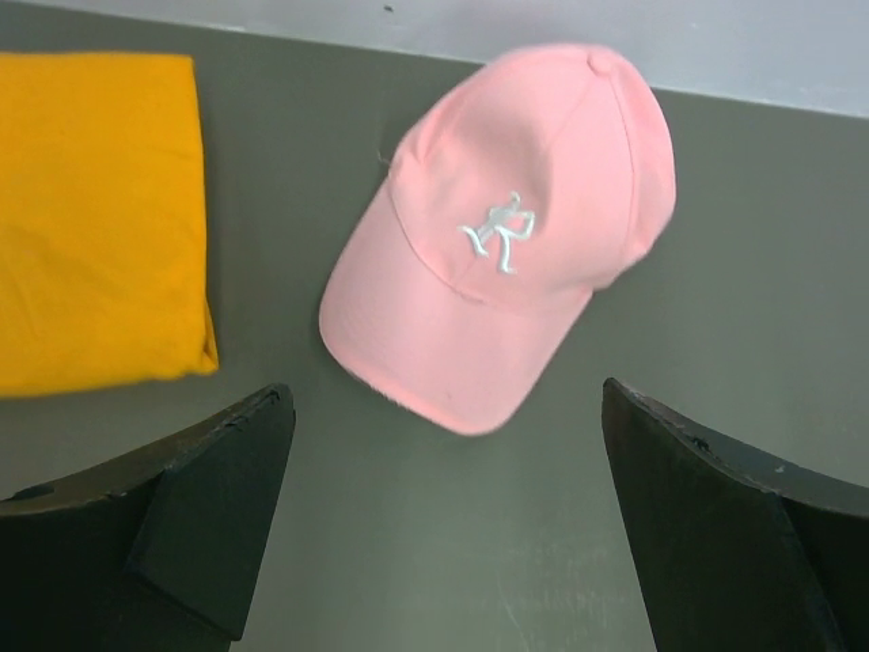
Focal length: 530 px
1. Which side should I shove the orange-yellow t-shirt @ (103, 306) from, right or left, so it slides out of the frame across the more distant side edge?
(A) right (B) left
B
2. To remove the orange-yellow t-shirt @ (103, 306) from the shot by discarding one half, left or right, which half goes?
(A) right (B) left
B
